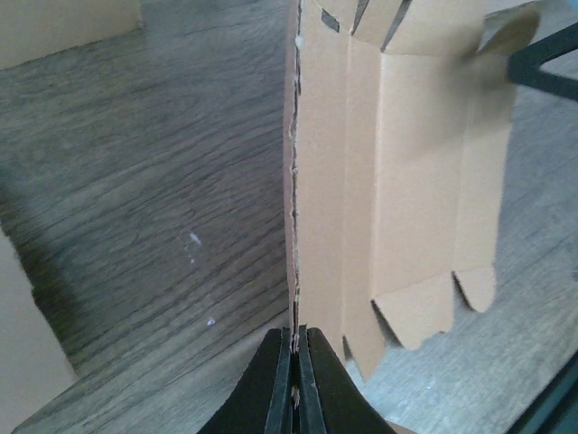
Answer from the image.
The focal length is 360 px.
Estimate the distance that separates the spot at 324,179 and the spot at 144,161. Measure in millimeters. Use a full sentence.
The distance of the spot at 324,179 from the spot at 144,161 is about 178 mm.
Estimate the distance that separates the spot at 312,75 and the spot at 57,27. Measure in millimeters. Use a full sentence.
The distance of the spot at 312,75 from the spot at 57,27 is about 249 mm.
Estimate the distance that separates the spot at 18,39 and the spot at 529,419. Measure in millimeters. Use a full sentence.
The distance of the spot at 18,39 from the spot at 529,419 is about 506 mm.
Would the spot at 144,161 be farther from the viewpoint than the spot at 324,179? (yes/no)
yes
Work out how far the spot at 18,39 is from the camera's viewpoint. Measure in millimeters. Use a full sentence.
Relative to the camera, the spot at 18,39 sits at a depth of 271 mm.
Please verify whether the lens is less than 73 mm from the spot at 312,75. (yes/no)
no
